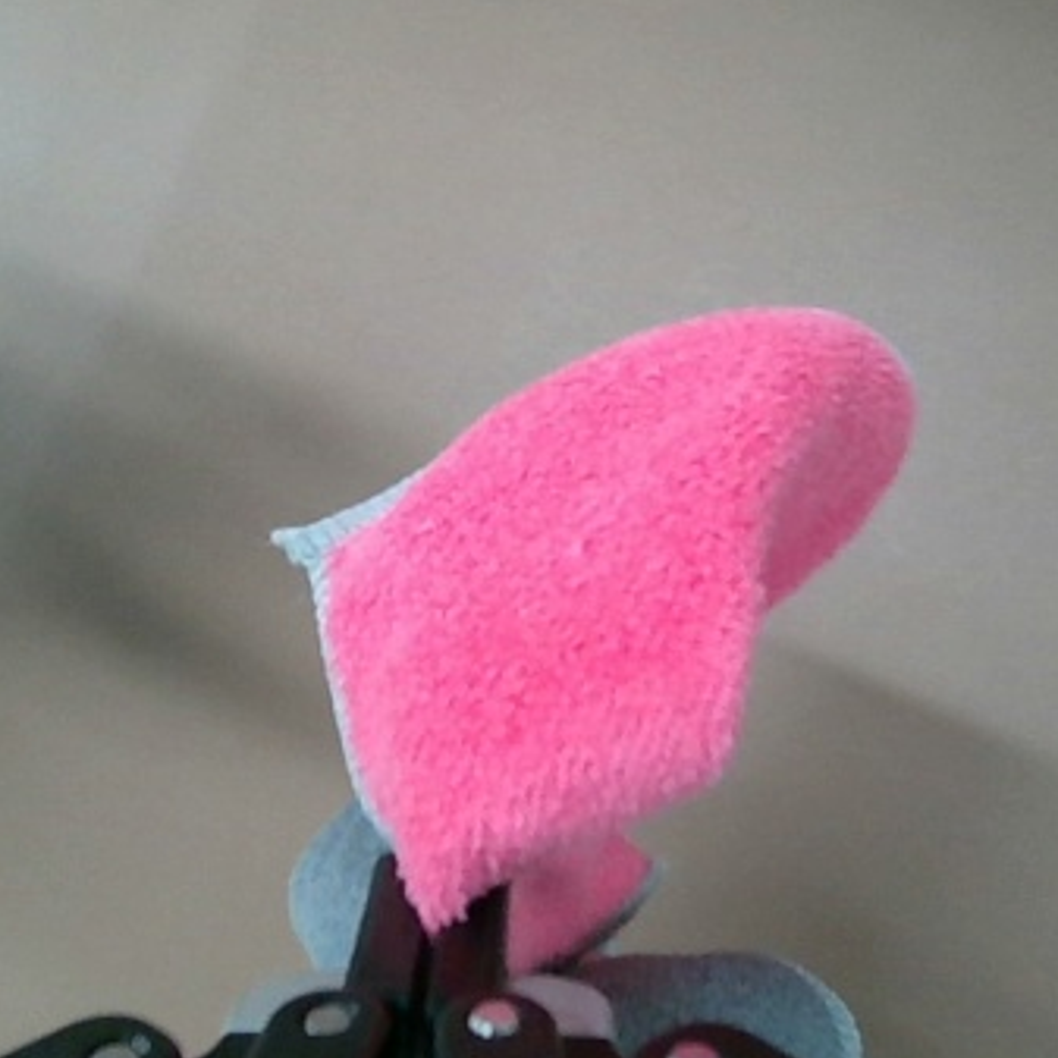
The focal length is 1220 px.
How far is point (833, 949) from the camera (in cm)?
46.8
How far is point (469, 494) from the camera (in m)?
0.168
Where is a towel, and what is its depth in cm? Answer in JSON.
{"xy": [601, 610], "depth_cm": 15.4}
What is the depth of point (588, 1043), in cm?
12.1
